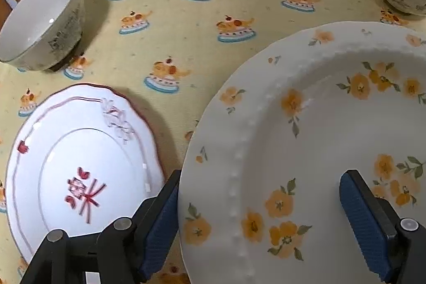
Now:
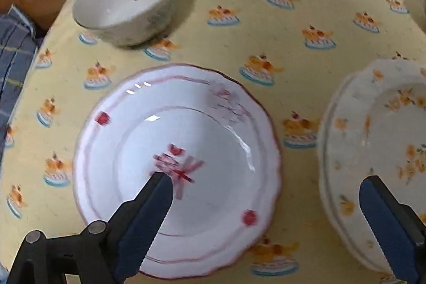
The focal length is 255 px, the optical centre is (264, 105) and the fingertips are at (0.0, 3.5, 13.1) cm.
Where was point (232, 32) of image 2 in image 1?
[141, 38]
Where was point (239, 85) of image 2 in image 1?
[126, 100]
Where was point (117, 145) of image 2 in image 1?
[39, 171]
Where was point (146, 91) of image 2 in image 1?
[53, 116]
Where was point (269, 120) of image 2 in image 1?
[153, 136]
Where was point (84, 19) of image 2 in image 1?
[3, 53]
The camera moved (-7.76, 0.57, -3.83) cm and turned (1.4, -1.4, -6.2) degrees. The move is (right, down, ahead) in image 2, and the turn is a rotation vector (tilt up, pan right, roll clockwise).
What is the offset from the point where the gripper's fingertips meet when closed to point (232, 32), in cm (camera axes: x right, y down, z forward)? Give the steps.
Same point in image 1: (141, 38)
Lens distortion: too large to triangulate
Depth by eye ≈ 27.9 cm
Right of the camera ≈ -3.6 cm
Down from the camera ≈ -8.3 cm
From the fingertips = (right, down, depth) - fingertips = (-3.6, -8.3, 27.9) - (0.0, 3.5, 13.1) = (-3.6, -11.8, 14.8) cm
Between the fingers? no
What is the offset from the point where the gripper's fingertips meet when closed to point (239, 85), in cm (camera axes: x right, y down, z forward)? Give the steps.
Same point in image 1: (126, 100)
Lens distortion: too large to triangulate
Depth by eye ≈ 21.1 cm
Right of the camera = (x - centre x) * depth / focal length = (239 - 264) * 21.1 / 255 = -2.1 cm
Down from the camera = (y - centre y) * depth / focal length = (85 - 105) * 21.1 / 255 = -1.7 cm
From the fingertips = (right, down, depth) - fingertips = (-2.1, -1.7, 21.1) - (0.0, 3.5, 13.1) = (-2.1, -5.2, 8.0) cm
Between the fingers? no
